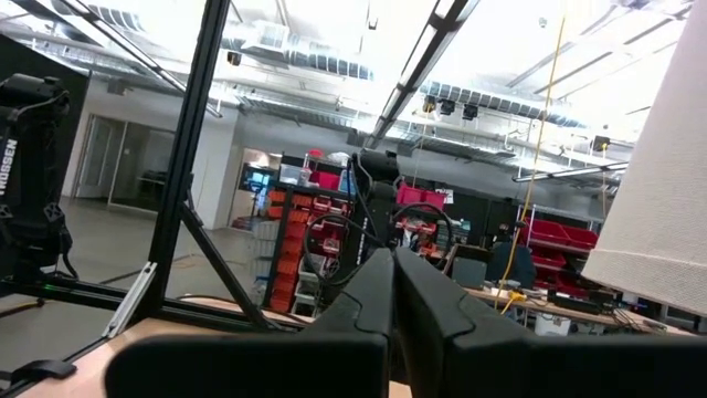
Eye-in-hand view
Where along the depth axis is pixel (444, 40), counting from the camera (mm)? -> 2199 millimetres.
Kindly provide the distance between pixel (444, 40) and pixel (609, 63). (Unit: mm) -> I'd say 2636 millimetres.
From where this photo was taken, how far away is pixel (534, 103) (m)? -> Depth: 4.215 metres.
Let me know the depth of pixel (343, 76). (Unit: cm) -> Pixel (343, 76) sits about 441.3 centimetres away.
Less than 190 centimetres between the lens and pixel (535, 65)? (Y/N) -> N.
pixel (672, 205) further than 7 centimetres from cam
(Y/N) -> Y.
